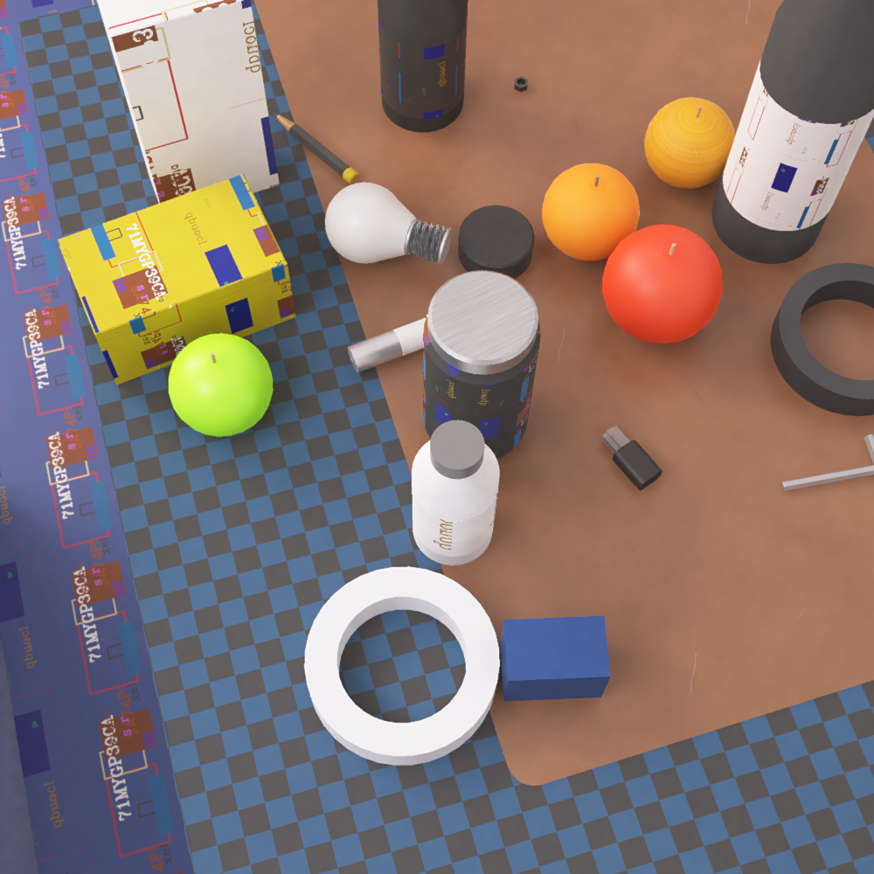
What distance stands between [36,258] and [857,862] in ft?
4.497

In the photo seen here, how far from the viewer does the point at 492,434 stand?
825mm

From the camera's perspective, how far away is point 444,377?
0.772 m

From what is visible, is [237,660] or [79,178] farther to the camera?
[79,178]

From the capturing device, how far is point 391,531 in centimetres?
84.4

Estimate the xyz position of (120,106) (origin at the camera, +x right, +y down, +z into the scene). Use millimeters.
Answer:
(-233, -243, 989)

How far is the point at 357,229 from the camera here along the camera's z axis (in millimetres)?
887

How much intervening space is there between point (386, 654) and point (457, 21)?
0.417m

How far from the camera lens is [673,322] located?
0.856 m

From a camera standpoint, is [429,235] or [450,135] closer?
[429,235]

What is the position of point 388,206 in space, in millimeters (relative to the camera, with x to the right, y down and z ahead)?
(-32, -153, 893)

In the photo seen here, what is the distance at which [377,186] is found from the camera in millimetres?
900

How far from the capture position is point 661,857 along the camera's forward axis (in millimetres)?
759

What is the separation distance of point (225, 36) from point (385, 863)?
1.625ft

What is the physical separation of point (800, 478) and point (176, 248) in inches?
16.65

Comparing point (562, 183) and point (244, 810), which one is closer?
point (244, 810)

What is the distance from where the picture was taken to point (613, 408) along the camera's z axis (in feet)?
2.897
